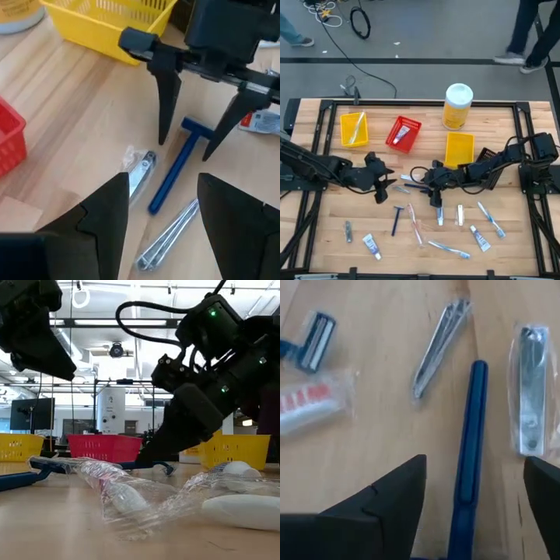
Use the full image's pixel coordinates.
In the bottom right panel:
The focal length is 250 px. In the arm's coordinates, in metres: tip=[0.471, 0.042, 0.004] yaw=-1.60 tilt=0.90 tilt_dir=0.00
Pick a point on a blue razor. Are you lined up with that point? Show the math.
Blue razor: at (466, 459)
Going straight down, the gripper lands at: (480, 469)
Gap right in the image ~ -0.006 m
Gap up in the image ~ 0.005 m
Image right, in the arm's axes = (cos(yaw), sin(yaw)) = (cos(-1.60), sin(-1.60)) = (-0.029, -1.000)
Image up, in the arm's axes = (-sin(yaw), cos(yaw)) = (1.000, -0.029)
Move = gap right * image right + gap up * image up = -0.006 * (-0.029, -1.000) + 0.005 * (1.000, -0.029) = (0.005, 0.006) m
Goal = tip + move = (0.471, 0.042) + (0.005, 0.006) = (0.476, 0.048) m
Length of the move = sqrt(0.005**2 + 0.006**2) = 0.008 m
Lined up (within 0.02 m)? 0.008 < 0.02, so yes
